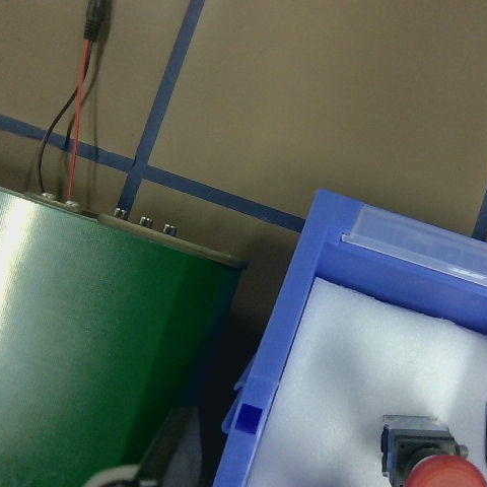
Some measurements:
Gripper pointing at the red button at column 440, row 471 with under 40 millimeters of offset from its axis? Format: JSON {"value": false}
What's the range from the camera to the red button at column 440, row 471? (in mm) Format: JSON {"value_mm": 211}
